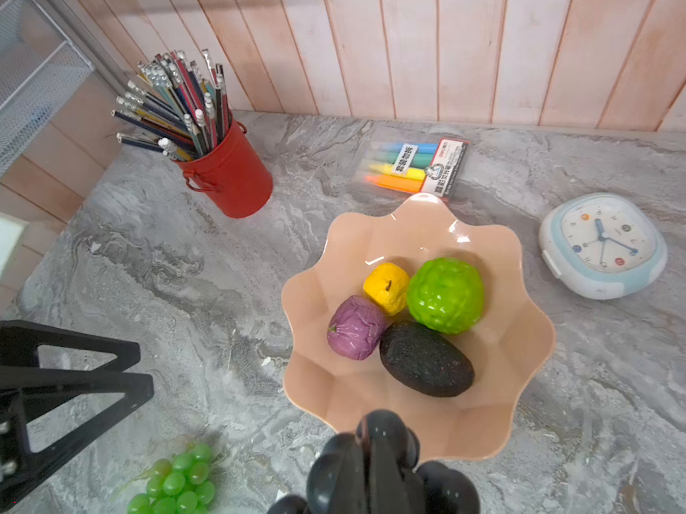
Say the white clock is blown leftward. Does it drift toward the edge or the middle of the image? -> the middle
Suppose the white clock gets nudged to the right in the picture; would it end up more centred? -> no
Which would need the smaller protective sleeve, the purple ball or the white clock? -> the purple ball
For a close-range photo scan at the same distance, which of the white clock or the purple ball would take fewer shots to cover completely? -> the purple ball
